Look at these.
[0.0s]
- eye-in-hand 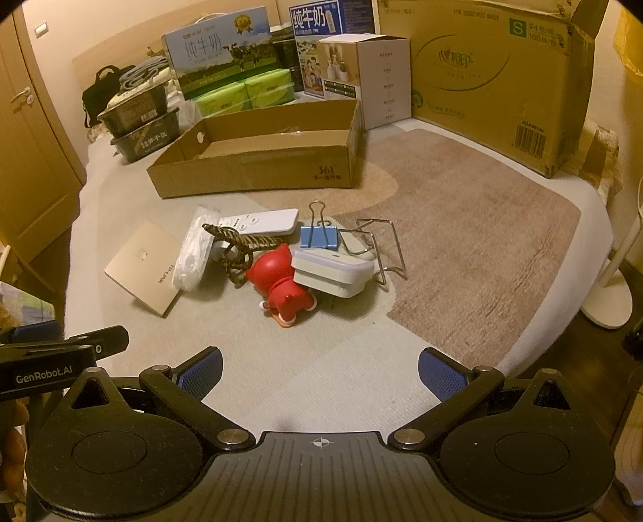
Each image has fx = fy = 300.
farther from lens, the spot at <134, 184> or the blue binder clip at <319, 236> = spot at <134, 184>
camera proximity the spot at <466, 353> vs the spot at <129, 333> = spot at <466, 353>
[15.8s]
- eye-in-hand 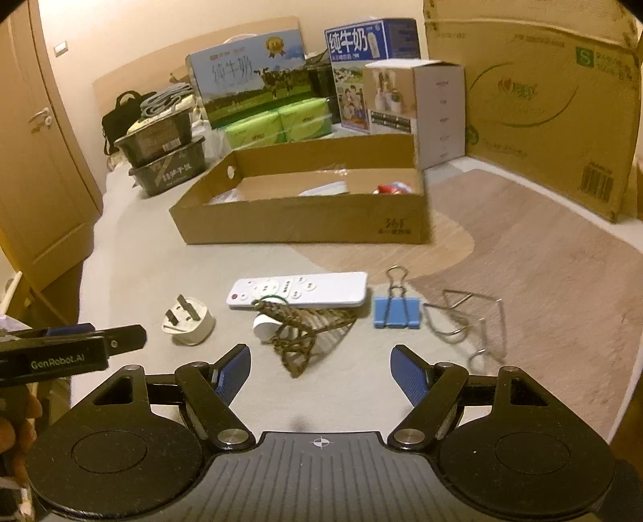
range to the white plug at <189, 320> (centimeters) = 28.5
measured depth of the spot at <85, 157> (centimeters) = 125.6
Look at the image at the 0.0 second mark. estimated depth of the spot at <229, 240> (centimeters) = 28.4
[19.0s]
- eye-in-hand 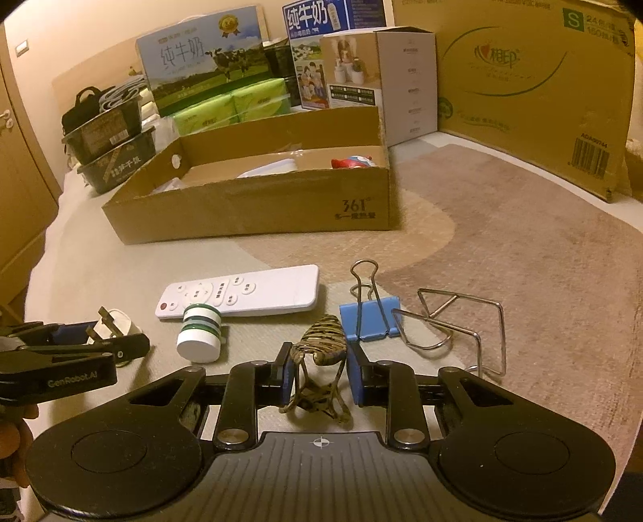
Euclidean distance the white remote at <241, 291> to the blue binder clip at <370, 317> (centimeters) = 9.8
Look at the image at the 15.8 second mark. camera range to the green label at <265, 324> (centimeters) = 25.4
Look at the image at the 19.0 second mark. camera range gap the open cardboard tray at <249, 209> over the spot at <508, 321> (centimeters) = 8.9
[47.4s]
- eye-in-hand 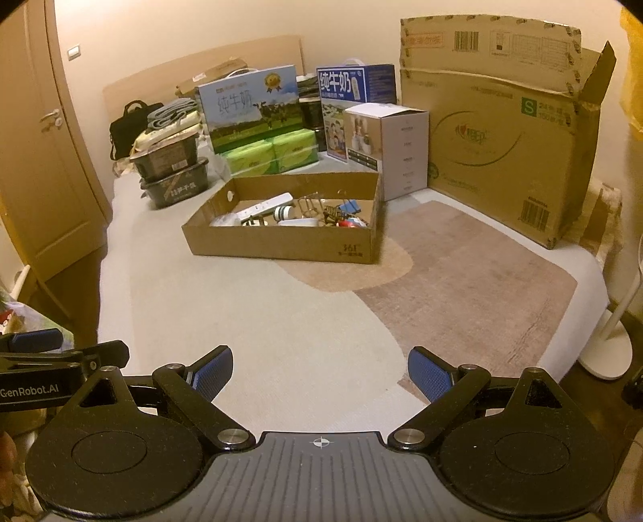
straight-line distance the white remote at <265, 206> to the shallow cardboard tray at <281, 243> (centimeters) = 17.2
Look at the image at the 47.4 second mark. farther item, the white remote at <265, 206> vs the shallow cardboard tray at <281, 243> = white remote
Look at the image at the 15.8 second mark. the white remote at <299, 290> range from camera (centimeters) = 29.1
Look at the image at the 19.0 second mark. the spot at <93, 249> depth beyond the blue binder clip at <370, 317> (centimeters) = 15.9
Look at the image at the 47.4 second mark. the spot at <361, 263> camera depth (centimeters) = 46.4
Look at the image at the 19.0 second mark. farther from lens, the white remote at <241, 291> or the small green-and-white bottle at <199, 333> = white remote
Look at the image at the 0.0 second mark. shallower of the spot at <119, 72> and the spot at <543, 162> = spot at <543, 162>
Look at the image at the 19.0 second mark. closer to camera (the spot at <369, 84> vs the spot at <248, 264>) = spot at <248, 264>
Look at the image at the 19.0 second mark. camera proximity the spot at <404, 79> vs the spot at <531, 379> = spot at <531, 379>
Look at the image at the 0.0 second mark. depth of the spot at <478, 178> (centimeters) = 39.1
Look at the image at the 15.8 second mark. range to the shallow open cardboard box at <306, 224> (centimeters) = 35.0
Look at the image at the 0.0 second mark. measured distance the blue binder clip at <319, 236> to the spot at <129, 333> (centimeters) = 24.9
